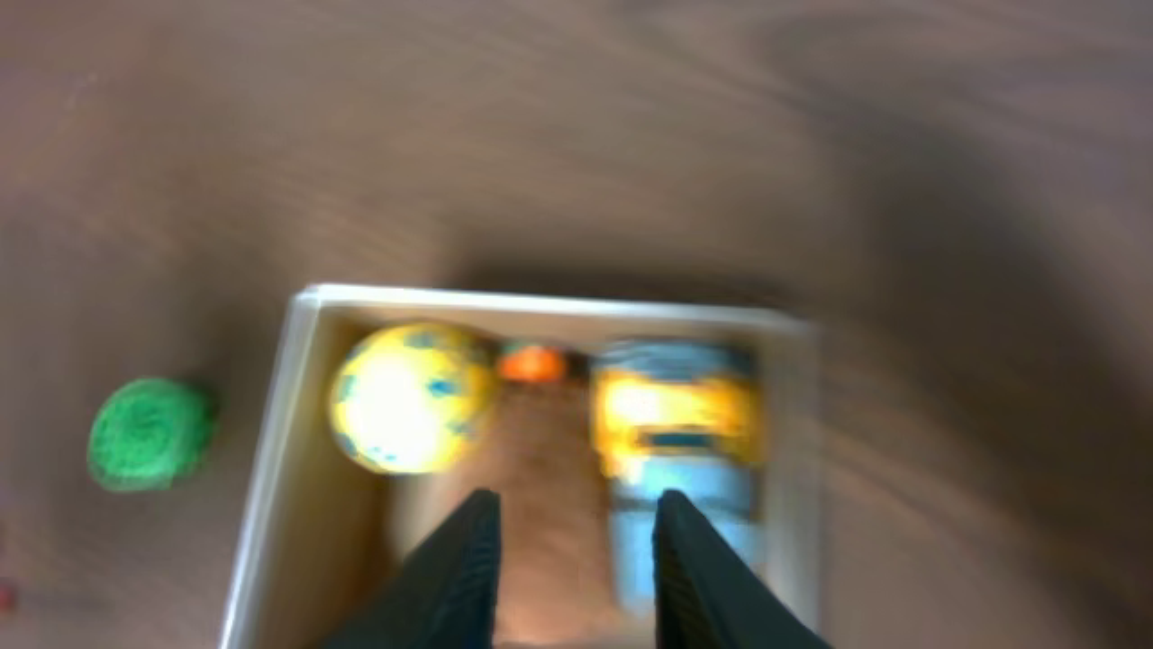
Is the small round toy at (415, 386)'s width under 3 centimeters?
no
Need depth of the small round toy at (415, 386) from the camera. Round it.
23 centimeters
